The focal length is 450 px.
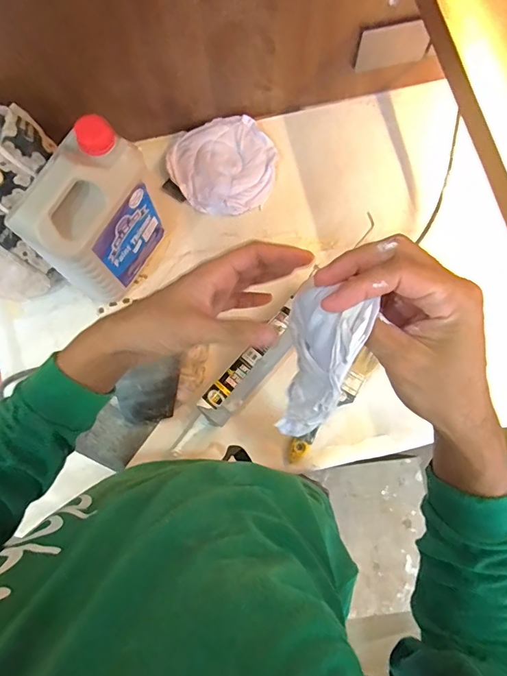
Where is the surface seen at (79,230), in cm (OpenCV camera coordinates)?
(-20.8, -12.9, 53.7)

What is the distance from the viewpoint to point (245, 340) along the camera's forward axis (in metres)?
0.33

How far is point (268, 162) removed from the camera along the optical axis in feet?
2.48

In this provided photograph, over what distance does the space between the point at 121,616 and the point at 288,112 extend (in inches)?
30.15

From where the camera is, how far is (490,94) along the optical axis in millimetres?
586

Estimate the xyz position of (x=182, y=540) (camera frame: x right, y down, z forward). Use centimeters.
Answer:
(-5.0, 14.4, 31.9)

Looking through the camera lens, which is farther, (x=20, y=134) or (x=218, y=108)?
(x=218, y=108)

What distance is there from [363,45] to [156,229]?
0.42 meters

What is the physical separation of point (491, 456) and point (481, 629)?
137 mm

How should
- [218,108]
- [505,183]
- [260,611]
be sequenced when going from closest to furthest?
[260,611] → [505,183] → [218,108]

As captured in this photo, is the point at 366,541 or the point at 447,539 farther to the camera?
the point at 366,541

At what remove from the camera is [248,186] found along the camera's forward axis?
0.75 meters

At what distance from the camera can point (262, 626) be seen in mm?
237

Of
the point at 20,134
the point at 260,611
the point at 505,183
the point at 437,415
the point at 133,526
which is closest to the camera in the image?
the point at 260,611

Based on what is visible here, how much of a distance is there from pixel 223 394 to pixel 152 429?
0.415ft

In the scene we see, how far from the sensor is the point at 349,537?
1.09m

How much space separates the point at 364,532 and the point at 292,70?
0.98 metres

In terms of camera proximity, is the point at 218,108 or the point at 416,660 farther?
the point at 218,108

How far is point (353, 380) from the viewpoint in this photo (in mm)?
679

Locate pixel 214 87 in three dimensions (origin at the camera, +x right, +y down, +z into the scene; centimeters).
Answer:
(-6.1, -38.8, 69.5)

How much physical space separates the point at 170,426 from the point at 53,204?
0.35 meters

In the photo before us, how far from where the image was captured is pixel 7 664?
0.680 feet

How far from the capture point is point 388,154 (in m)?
0.76
